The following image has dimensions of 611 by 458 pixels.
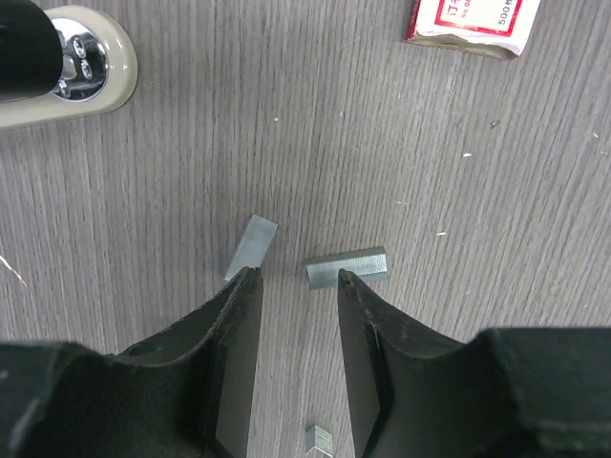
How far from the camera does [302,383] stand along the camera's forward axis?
7.59 inches

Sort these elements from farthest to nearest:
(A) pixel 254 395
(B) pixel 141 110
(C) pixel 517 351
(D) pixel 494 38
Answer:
1. (A) pixel 254 395
2. (B) pixel 141 110
3. (D) pixel 494 38
4. (C) pixel 517 351

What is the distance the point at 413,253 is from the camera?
166 mm

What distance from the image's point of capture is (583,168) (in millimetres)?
151

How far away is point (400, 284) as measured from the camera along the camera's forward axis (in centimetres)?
17.2

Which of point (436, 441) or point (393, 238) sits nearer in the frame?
point (436, 441)

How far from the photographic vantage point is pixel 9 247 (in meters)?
0.173

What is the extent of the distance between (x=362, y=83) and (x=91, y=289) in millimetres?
155

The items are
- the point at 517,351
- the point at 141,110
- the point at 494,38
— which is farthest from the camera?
the point at 141,110

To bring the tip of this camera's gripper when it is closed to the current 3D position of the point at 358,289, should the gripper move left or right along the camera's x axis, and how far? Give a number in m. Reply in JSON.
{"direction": "right", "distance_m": 0.019}

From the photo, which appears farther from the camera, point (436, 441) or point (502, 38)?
point (502, 38)

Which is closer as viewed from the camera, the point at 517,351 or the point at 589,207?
the point at 517,351

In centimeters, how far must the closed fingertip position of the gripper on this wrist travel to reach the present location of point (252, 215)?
3.5

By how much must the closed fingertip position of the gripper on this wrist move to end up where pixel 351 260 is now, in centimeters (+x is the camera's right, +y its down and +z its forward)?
(2.4, -0.5, 1.8)

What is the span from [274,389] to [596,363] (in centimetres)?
18.2

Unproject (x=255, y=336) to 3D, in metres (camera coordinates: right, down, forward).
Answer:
(-0.017, 0.036, 0.128)

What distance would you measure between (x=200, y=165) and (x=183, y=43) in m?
0.046

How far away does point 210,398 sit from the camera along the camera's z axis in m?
0.067

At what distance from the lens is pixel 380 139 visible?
0.150m

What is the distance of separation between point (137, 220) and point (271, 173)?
0.064m

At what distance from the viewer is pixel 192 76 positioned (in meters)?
0.145

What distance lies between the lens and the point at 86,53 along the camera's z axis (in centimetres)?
13.4

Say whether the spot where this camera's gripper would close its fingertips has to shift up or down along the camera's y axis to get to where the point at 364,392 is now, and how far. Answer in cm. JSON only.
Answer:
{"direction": "down", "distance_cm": 2.0}

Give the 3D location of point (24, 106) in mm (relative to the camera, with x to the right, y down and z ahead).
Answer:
(-109, -48, 143)

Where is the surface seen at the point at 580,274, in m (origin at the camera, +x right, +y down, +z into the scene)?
(0.123, 0.019, 0.167)

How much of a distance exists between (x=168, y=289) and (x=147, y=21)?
0.371 feet

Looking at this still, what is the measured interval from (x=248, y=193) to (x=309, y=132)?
36mm
